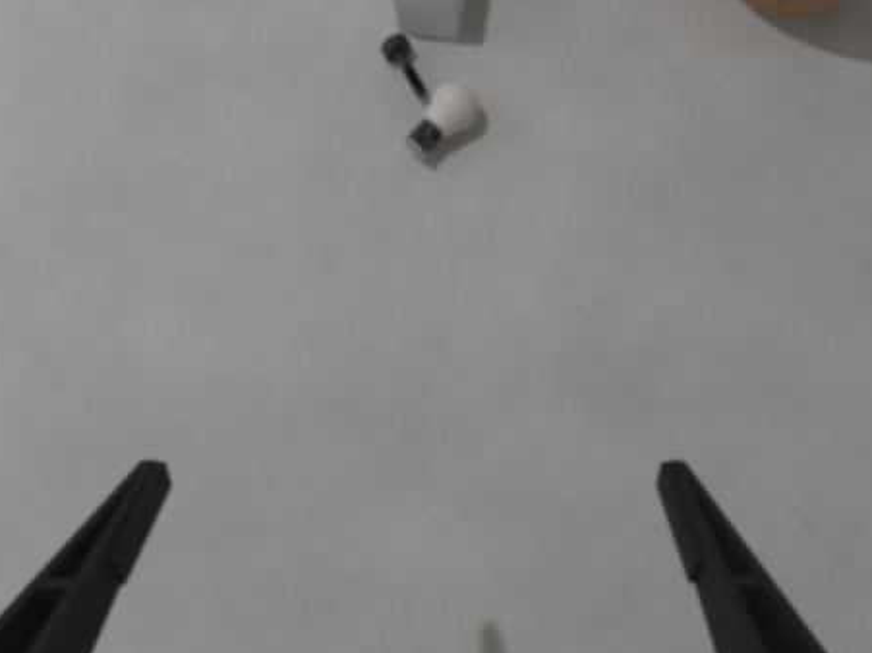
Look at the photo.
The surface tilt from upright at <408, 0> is 0°.
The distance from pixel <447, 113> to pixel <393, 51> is 0.049 m.
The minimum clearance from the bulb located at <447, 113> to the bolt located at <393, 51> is 0.006 m.
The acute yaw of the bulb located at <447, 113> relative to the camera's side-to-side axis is 49°.
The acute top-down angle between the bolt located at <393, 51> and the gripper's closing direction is 62°.
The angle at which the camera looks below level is 77°.
